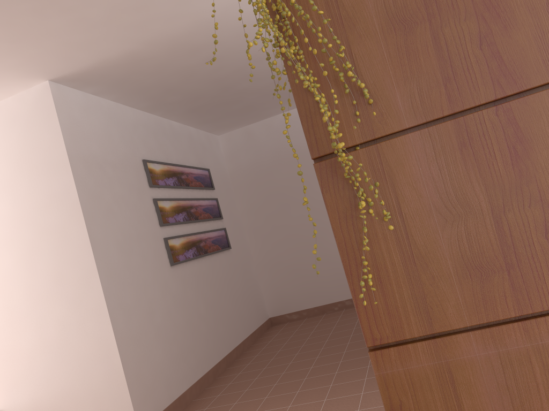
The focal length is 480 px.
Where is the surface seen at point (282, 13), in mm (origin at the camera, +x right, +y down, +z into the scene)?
(17, -390, 964)

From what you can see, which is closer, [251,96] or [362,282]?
[362,282]

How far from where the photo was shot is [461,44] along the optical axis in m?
0.90

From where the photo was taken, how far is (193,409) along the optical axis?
3.52 metres

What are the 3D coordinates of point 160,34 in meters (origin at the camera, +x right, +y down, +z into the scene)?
(-0.72, -1.09, 3.02)

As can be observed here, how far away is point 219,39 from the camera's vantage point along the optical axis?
3.32 m

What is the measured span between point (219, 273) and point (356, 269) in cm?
406

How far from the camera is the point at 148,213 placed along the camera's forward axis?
3938mm

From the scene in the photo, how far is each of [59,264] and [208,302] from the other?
5.33 feet

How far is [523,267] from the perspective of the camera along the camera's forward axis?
2.89 feet

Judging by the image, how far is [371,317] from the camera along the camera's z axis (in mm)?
957

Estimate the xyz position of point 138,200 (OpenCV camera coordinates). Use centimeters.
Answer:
(-110, -4, 384)

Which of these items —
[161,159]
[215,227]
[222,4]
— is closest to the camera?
[222,4]

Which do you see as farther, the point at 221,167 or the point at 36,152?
the point at 221,167

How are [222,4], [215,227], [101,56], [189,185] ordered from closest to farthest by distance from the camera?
[222,4] < [101,56] < [189,185] < [215,227]

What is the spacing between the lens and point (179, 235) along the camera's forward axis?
434cm

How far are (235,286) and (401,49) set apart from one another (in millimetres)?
4491

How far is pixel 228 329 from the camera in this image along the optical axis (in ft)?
15.6

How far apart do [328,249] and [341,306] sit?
0.69 metres

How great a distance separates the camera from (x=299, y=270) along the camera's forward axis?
19.1 feet

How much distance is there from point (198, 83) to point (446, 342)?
11.6ft

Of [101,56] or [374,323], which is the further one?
[101,56]

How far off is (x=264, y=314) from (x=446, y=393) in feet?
16.4
